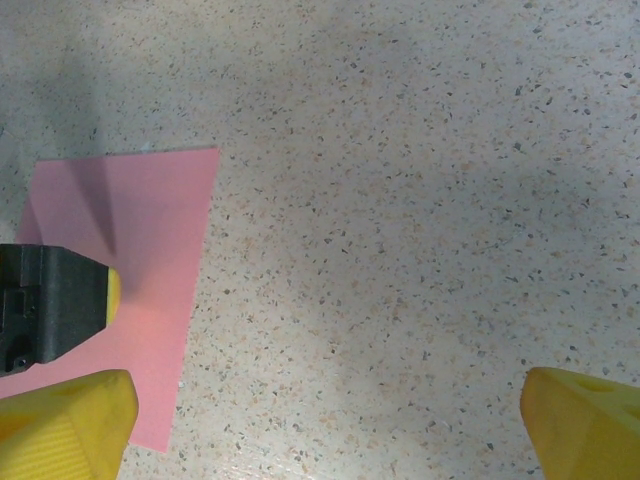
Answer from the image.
Operator: In 3D, how far are the fingertips from the paper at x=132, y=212?
Robot: 245 mm
